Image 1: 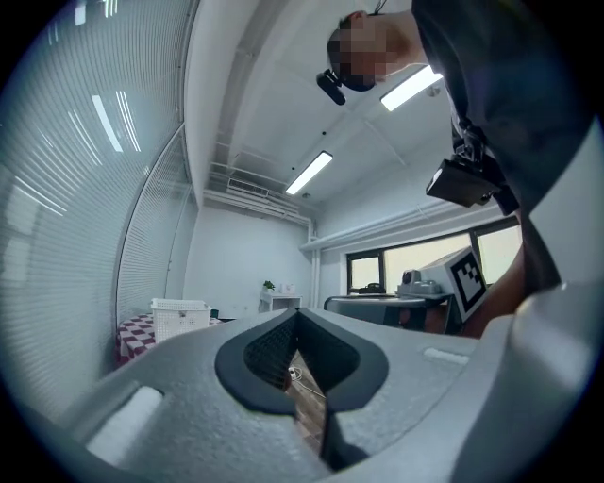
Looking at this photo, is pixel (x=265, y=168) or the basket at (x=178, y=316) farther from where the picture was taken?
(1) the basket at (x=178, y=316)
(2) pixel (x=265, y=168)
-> 2
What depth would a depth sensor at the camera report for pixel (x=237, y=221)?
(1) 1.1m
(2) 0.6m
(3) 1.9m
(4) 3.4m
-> 4
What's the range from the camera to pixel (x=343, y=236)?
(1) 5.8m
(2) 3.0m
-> 2
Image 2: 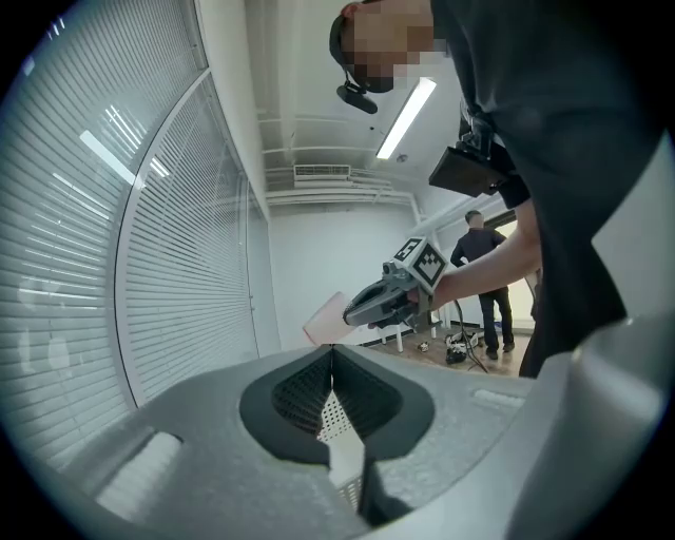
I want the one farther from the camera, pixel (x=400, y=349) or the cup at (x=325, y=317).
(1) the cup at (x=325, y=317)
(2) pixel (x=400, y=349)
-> 2
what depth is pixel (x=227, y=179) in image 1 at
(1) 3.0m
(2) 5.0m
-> 1
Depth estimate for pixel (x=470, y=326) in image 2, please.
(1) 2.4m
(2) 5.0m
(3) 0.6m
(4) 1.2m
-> 1
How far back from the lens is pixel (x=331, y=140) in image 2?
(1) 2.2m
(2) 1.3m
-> 1
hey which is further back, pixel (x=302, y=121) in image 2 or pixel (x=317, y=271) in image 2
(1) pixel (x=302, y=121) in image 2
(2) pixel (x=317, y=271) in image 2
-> 2
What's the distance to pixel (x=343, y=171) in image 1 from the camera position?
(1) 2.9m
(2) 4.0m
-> 1
